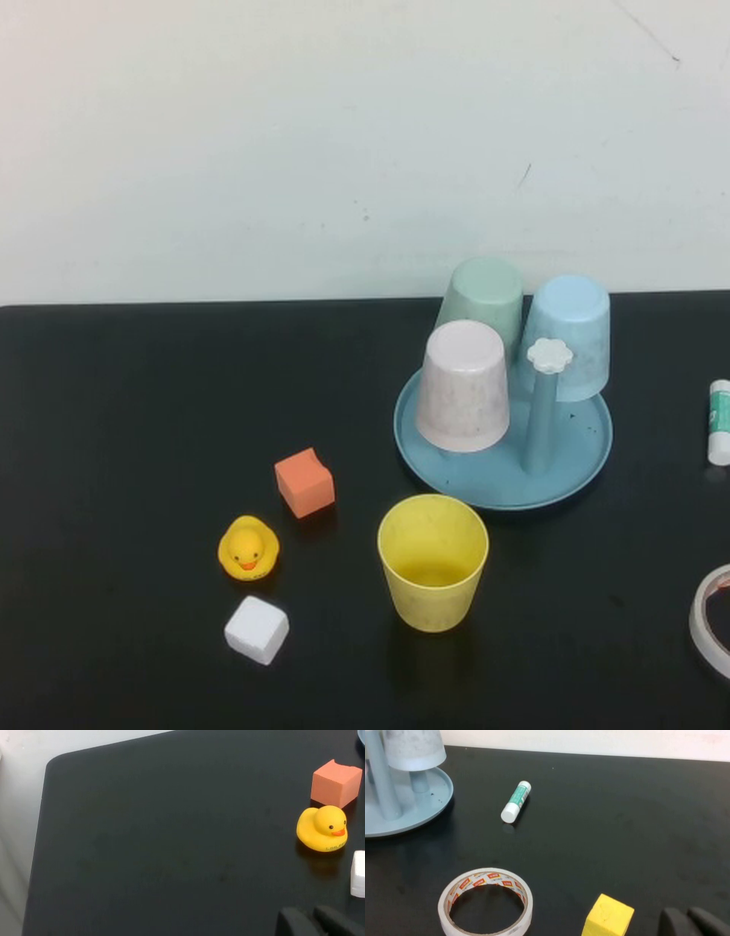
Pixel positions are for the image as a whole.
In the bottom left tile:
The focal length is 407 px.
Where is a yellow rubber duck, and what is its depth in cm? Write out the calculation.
Position in the image: (322, 830)
Edge pixels: (321, 807), (321, 850)
Span in pixels = 850 − 807 = 43 px
Actual span ≈ 4.6 cm
Distance = focal length × actual span ÷ span in pixels = 407 × 4.6 ÷ 43 = 43.5 cm
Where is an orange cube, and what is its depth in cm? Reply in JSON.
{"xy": [336, 784], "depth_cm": 47.8}
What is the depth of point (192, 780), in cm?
59.8
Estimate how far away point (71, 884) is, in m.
0.468
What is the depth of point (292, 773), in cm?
57.1
